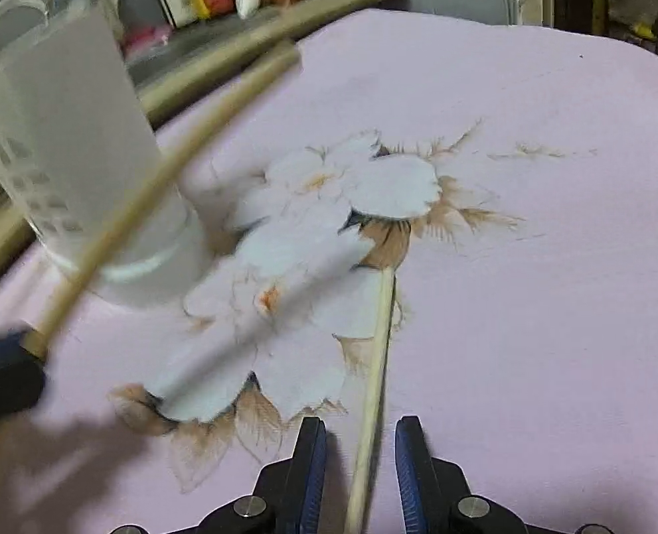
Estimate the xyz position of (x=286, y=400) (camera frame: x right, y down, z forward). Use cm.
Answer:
(-1.4, 4.4, 12.9)

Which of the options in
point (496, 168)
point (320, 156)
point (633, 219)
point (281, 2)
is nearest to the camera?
point (633, 219)

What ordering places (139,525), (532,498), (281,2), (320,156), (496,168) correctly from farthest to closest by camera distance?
(281,2), (320,156), (496,168), (139,525), (532,498)

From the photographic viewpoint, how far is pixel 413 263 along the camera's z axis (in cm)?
15.8

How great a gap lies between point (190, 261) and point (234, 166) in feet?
0.28

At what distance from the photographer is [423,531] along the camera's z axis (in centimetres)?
6.7

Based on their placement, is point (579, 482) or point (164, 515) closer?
point (579, 482)

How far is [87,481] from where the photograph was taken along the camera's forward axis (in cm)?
12.2

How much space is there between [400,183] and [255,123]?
13.5cm

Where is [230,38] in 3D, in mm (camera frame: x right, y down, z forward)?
(-145, -336, 516)

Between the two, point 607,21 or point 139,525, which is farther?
point 607,21

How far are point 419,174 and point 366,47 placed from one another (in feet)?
0.67

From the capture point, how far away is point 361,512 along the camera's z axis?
0.328 ft

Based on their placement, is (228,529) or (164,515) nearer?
(228,529)

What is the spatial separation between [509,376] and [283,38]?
1.673 feet

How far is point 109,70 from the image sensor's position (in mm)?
120

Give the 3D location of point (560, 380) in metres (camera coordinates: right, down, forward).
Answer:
(0.072, 0.034, 0.109)

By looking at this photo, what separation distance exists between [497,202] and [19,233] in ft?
1.29

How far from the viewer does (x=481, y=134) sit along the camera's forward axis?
0.669 ft

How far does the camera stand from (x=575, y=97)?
214 millimetres

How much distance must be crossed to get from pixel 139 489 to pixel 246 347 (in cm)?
6.6

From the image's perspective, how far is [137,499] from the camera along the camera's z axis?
0.374ft

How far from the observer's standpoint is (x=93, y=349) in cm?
16.8
